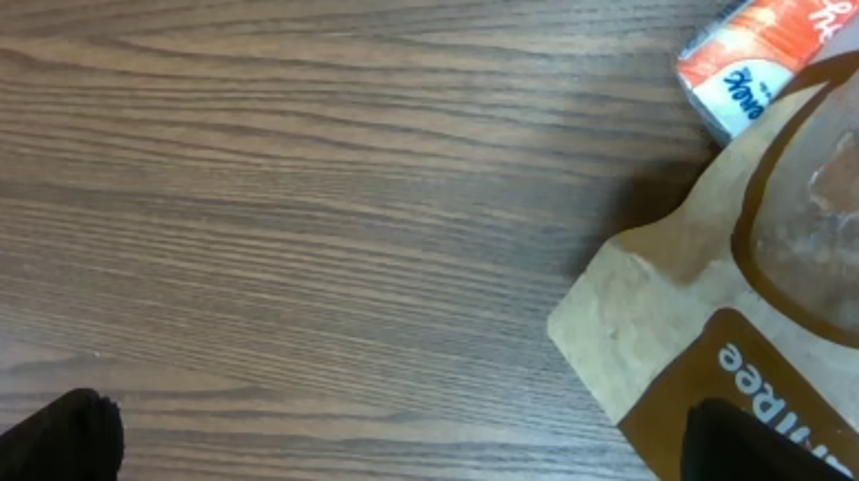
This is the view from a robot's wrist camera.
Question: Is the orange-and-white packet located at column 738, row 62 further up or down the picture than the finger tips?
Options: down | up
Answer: up

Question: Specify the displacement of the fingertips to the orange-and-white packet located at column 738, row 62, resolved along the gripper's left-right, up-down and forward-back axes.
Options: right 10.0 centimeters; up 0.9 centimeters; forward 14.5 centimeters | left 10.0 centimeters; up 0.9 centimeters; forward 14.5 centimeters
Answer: right 10.0 centimeters; up 0.9 centimeters; forward 14.5 centimeters

